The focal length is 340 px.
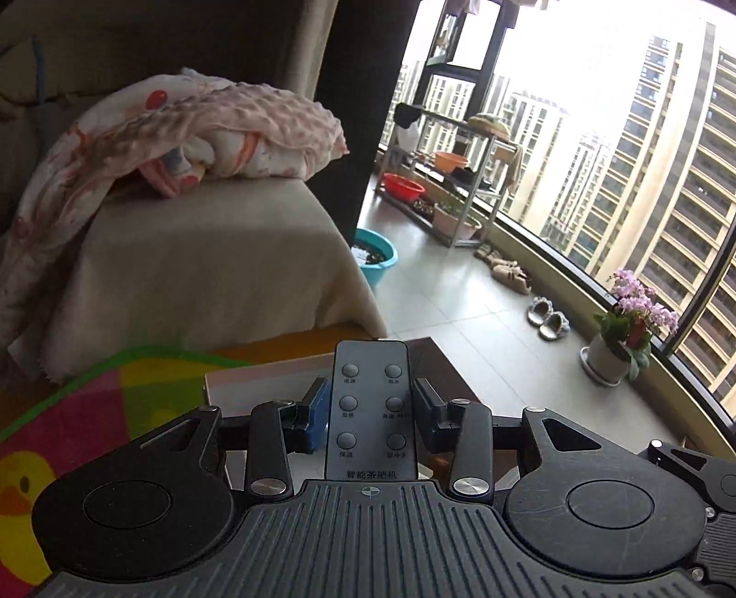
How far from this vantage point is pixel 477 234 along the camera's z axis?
87.68 inches

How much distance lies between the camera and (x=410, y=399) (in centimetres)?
13.1

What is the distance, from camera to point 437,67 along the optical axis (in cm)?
236.3

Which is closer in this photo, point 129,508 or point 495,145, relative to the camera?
point 129,508

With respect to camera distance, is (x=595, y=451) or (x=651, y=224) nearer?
(x=595, y=451)

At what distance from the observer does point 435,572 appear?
0.129 ft

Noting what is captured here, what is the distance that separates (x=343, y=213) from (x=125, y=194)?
750 mm

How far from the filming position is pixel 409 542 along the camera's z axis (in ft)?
0.152

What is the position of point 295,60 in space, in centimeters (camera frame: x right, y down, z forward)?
(-12.5, -41.6, 47.6)

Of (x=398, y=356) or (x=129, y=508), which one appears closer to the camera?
(x=129, y=508)

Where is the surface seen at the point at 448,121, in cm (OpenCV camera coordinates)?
(52.1, -118.5, 198.3)

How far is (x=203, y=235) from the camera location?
0.867 ft

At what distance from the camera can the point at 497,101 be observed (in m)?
2.070

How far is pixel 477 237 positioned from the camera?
2.229m

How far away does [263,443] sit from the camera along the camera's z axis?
76 mm

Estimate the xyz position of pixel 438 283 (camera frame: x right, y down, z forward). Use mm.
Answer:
(353, -100, 1721)

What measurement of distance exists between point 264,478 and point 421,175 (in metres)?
2.873

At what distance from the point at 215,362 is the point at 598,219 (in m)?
2.308

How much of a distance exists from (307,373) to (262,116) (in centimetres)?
23.5

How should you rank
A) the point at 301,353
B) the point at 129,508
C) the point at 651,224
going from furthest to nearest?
the point at 651,224
the point at 301,353
the point at 129,508

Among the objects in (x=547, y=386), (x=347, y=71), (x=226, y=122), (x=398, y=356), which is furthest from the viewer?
(x=547, y=386)

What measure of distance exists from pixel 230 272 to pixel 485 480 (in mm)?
282

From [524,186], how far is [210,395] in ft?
7.864
